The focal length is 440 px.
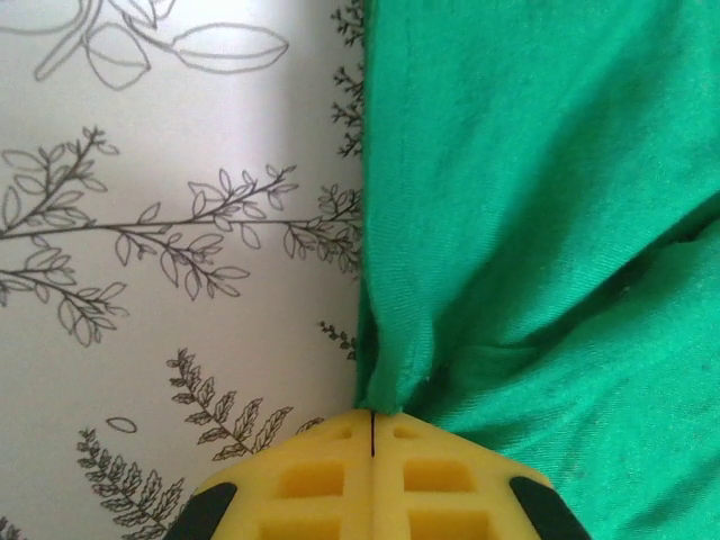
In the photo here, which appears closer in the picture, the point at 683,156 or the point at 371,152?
the point at 371,152

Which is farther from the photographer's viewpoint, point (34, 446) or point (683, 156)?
point (683, 156)

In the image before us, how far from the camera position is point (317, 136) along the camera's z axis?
3.45 inches

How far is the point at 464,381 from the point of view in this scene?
10.2 cm

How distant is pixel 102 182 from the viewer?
0.072 metres

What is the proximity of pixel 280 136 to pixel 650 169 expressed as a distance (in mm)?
90

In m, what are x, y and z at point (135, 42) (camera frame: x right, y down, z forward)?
(-0.038, -0.038, 0.071)

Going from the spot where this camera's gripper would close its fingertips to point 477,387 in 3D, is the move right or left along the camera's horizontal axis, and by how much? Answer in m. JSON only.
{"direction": "right", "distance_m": 0.024}

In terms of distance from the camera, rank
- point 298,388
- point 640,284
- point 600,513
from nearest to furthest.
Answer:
point 298,388, point 640,284, point 600,513

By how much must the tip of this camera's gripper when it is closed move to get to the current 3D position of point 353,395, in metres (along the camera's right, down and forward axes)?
(-0.004, -0.006, 0.005)

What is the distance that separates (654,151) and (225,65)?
0.101 metres

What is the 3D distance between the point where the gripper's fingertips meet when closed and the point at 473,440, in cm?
2.8

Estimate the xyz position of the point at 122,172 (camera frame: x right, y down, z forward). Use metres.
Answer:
(-0.041, -0.016, 0.073)

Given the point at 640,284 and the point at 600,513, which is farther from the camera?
the point at 600,513

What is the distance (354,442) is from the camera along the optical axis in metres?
0.076

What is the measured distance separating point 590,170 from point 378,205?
0.054m

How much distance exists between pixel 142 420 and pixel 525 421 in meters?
0.087

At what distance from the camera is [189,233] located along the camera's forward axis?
0.079 meters

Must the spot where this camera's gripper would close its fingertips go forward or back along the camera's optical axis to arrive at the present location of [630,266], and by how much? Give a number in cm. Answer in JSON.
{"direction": "forward", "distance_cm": 2.4}

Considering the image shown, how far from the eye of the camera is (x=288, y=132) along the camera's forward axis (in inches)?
3.34

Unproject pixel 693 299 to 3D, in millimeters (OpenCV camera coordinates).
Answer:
(87, 8, 115)

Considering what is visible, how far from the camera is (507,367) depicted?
104 millimetres

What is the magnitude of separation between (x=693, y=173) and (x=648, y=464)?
9.8 cm

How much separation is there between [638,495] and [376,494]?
13.7 cm

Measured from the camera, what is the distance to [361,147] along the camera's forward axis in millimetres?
92

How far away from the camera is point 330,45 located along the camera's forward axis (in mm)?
87

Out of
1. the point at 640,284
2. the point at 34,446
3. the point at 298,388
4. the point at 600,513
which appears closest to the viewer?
the point at 34,446
